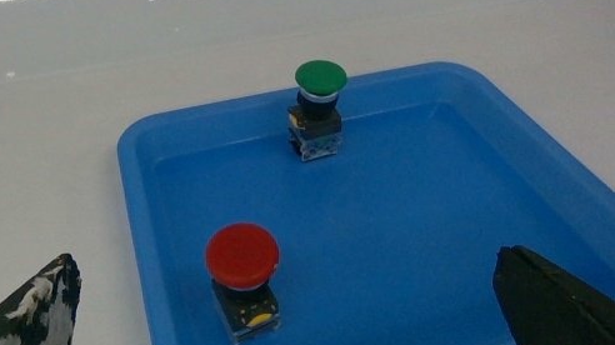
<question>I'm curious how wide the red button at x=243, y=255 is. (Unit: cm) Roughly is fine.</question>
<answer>4 centimetres</answer>
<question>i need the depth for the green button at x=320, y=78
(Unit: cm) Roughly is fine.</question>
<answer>37 centimetres</answer>
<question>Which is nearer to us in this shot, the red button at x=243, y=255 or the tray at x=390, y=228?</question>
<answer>The red button</answer>
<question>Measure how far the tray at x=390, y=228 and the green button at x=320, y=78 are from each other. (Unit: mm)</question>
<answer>122 millimetres</answer>
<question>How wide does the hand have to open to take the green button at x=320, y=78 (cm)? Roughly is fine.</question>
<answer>4 centimetres</answer>
